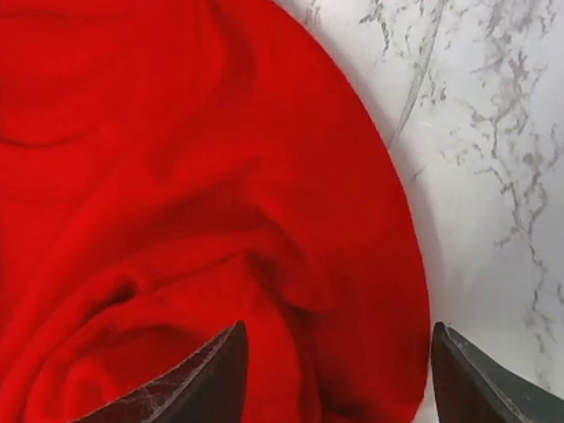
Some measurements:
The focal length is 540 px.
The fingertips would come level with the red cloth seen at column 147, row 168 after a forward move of 5.4 centimeters.
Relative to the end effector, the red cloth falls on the left.
